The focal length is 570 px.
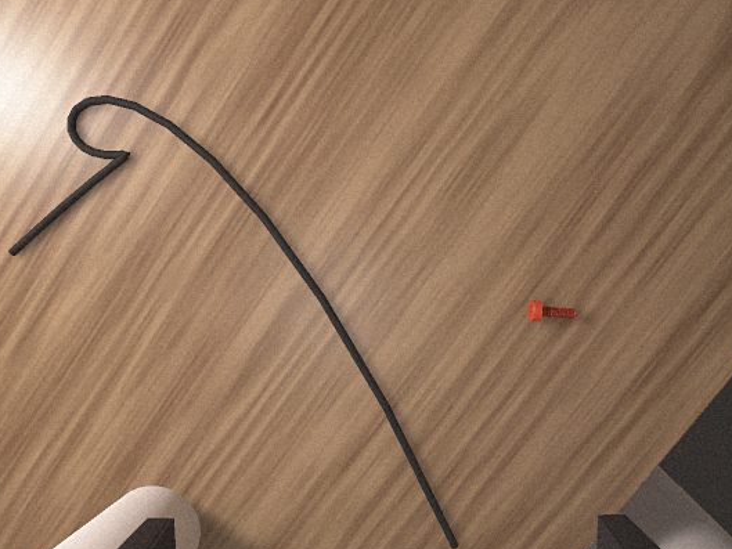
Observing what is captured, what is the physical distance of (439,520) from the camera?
330 millimetres

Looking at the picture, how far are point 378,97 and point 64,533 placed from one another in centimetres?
32.0

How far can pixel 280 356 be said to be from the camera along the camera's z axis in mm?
327

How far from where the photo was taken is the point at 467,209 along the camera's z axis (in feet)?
1.023

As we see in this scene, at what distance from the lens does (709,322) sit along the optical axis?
0.313 meters

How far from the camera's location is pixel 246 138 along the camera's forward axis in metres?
0.313

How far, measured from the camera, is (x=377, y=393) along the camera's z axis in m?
0.322

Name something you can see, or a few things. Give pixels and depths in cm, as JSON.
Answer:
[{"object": "cup", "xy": [98, 546], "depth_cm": 26.4}, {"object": "bolt", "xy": [548, 311], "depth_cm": 30.8}]

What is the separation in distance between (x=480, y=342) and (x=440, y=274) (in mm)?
45

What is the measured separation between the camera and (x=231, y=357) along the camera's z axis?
328 mm

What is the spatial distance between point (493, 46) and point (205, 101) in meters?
0.158

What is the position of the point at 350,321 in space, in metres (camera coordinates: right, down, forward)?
(-0.009, 0.027, 0.322)

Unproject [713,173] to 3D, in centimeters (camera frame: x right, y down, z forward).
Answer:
(18.7, -5.4, 30.3)

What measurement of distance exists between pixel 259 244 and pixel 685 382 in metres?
0.252

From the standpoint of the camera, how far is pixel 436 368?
323mm
